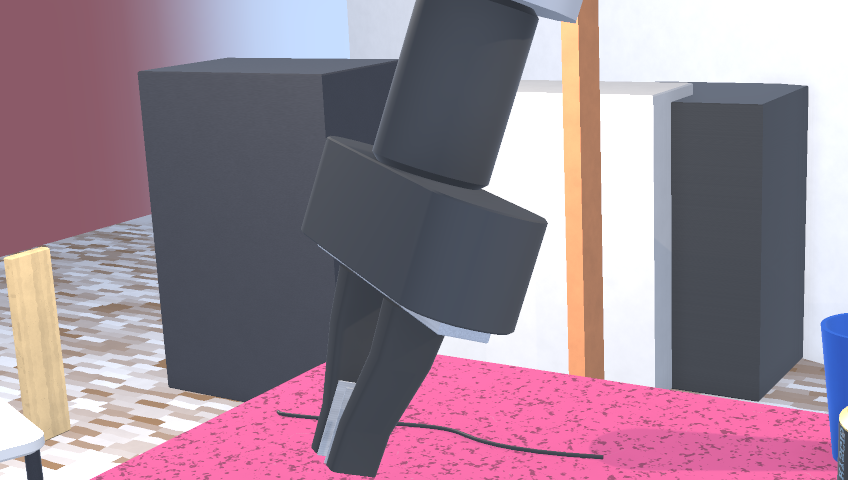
Input: Compute the norm of the vector from point [774, 152] to point [84, 238]. Measure in feet.
Output: Roughly 11.9 feet in a straight line.
Input: Hey, which is nearer the camera, point [553, 27] or point [705, 378]?
Output: Point [705, 378], by the look of it.
Input: Give the depth of point [325, 92] relative to the camera. Measure in feet.
Output: Roughly 10.9 feet.
Input: In this picture, how far from the camera is point [84, 238] in feet?
Output: 19.7 feet, roughly.
Input: From the camera's point of view, is point [774, 152] or point [832, 386] farther away?
Output: It would be point [774, 152].
Input: what is distance of point [331, 263] to the camera
Measure in feet.
Output: Roughly 11.3 feet.
Input: How far does point [325, 92] sit from point [705, 378] in feet?
Output: It comes to 4.4 feet.
